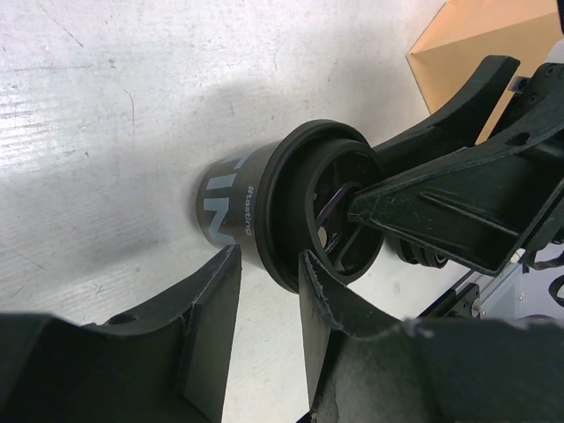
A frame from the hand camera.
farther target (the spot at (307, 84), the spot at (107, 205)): the spot at (307, 84)
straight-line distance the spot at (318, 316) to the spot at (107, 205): 166 mm
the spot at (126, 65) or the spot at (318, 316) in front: the spot at (318, 316)
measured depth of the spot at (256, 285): 270 mm
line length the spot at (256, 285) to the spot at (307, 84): 167 mm
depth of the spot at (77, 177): 189 mm
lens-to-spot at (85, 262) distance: 195 mm
